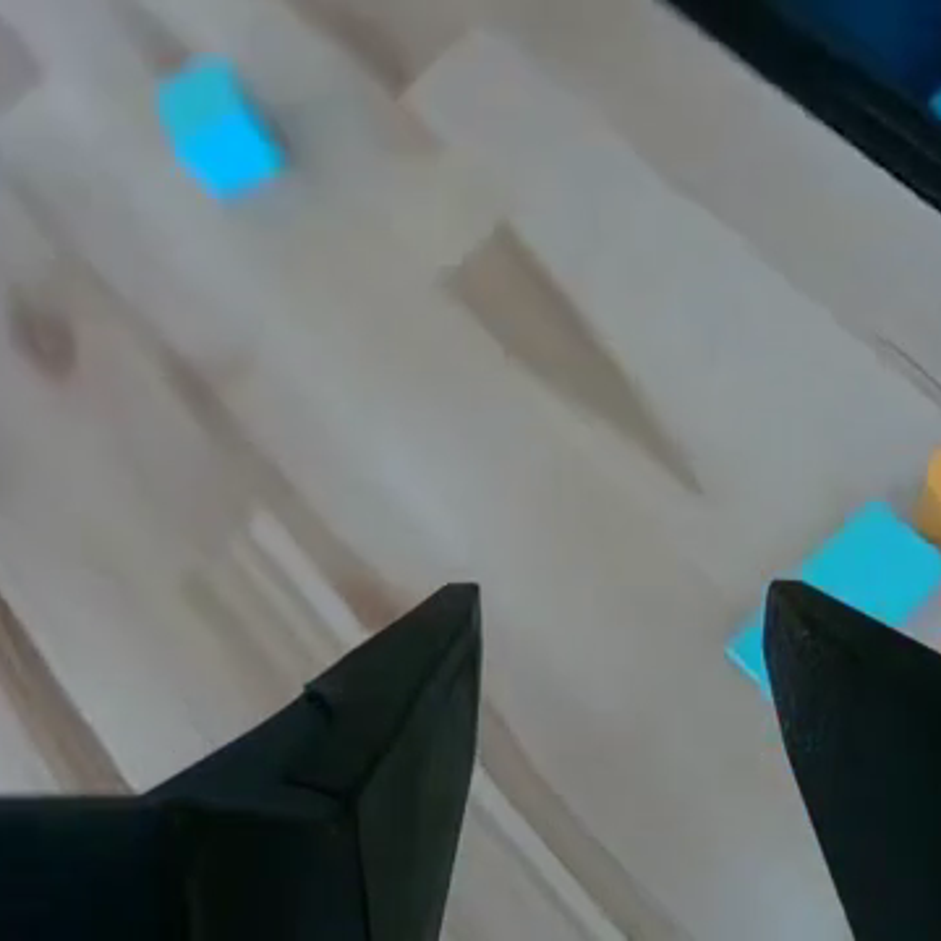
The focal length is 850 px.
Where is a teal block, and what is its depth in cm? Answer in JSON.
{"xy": [228, 152], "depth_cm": 30.0}
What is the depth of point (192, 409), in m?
0.300
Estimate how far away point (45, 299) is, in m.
0.320
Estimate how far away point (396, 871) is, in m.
0.067
